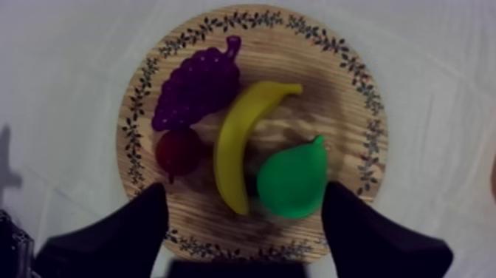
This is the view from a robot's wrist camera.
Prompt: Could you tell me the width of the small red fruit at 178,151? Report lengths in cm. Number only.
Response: 5.2

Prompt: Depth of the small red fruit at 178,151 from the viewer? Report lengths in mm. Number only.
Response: 279

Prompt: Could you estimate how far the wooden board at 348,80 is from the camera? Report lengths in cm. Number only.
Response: 29.5

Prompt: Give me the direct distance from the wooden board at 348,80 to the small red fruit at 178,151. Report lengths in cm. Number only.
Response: 19.3

